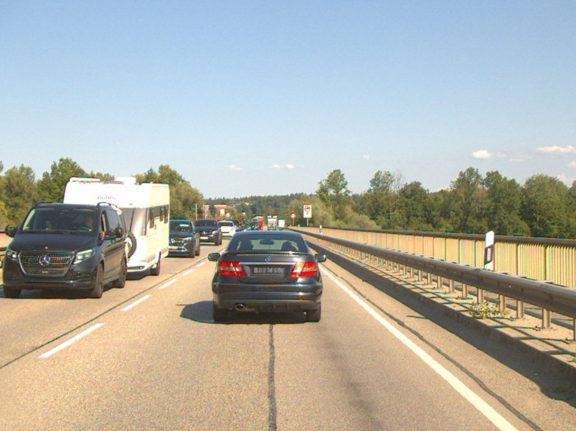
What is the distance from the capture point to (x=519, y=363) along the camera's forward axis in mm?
10263

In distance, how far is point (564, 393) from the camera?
8492mm

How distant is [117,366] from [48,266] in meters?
9.88

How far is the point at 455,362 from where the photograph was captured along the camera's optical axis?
10.3 m

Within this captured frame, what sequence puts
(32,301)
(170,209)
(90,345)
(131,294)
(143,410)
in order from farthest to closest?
(170,209) > (131,294) > (32,301) > (90,345) > (143,410)

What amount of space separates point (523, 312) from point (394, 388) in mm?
5679

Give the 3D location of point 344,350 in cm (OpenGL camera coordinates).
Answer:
(65, -148, -1123)

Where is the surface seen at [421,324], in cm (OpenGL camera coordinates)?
(193, -151, -1417)

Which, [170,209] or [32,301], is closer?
[32,301]

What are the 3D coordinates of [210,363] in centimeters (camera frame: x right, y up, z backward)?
(-82, -148, -1028)

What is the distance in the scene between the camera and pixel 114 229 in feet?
68.4

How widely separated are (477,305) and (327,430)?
8.68 m

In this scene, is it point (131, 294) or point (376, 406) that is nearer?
point (376, 406)

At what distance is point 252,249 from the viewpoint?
46.2 ft

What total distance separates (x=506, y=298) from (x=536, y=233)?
2450mm

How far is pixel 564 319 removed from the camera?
12.9 meters

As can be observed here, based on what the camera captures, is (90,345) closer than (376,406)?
No

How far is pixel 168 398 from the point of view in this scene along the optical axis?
8272 mm

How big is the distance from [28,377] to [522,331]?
585cm

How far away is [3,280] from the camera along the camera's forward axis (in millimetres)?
24008

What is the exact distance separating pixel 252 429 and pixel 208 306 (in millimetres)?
10165

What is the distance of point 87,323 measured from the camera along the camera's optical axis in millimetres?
14410

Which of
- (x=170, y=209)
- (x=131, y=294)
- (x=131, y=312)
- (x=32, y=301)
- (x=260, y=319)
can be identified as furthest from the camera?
(x=170, y=209)
